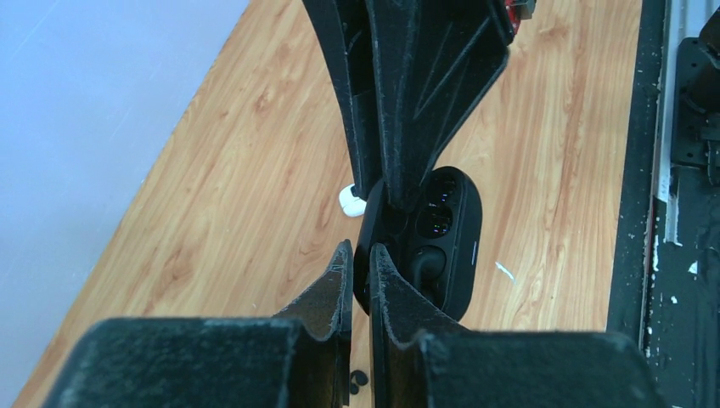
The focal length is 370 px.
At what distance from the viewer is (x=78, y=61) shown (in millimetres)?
496

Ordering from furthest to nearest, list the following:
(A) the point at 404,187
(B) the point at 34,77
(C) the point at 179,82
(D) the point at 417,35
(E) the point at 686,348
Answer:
(C) the point at 179,82, (B) the point at 34,77, (E) the point at 686,348, (A) the point at 404,187, (D) the point at 417,35

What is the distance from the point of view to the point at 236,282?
1.677ft

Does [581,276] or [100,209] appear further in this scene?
[100,209]

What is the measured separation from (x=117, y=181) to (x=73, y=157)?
3.04 inches

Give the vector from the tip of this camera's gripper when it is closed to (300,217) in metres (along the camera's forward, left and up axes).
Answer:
(0.380, 0.093, 0.004)

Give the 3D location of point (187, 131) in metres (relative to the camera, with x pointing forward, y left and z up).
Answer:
(0.650, 0.319, 0.136)

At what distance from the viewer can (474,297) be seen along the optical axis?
0.434 m

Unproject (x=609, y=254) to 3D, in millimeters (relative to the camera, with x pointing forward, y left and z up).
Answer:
(420, -280, -54)

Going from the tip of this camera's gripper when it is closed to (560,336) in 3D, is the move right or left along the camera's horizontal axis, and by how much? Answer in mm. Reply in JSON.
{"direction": "right", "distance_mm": 20}

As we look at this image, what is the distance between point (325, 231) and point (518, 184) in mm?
265

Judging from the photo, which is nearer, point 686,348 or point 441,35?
point 441,35

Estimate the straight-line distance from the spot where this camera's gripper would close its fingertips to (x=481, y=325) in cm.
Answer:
32.5

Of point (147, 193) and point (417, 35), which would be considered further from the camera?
point (147, 193)

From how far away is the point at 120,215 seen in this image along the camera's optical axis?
60.2 centimetres

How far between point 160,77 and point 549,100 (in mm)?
619

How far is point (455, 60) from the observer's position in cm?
13.8

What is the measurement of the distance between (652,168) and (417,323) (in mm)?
514

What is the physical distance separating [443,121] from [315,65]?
0.556 metres

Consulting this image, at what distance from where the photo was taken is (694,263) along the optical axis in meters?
0.397

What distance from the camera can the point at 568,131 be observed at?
0.492 m

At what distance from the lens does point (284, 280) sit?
49.7 cm

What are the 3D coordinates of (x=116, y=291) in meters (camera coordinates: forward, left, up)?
(0.549, 0.377, -0.126)

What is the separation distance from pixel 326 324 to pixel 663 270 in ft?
1.554

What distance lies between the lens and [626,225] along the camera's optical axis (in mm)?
431

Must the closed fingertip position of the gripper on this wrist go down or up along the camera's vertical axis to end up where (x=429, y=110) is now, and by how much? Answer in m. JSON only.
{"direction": "up", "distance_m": 0.054}

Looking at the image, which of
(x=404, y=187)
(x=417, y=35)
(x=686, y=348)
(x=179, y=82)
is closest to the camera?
(x=417, y=35)
